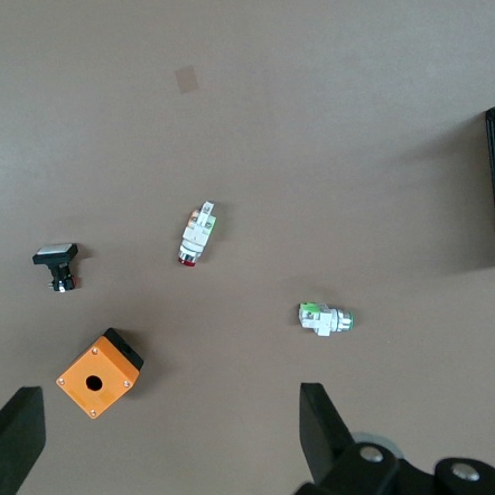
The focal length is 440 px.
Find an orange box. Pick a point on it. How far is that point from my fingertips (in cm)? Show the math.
Where the fingertips would meet: at (174, 395), depth: about 16.4 cm
Orange box: at (99, 374), depth: about 55.1 cm
Ahead = object depth - fingertip depth = 55.1 - 16.4 = 38.7 cm
Right of the fingertips: about -12.0 cm
Down from the fingertips: about 12.1 cm
Distance = sqrt(ahead^2 + right^2 + down^2) = sqrt(38.7^2 + (-12.0)^2 + 12.1^2) = 42.3 cm
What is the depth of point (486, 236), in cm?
53.2
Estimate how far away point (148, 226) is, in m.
0.574
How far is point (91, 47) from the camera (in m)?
0.540
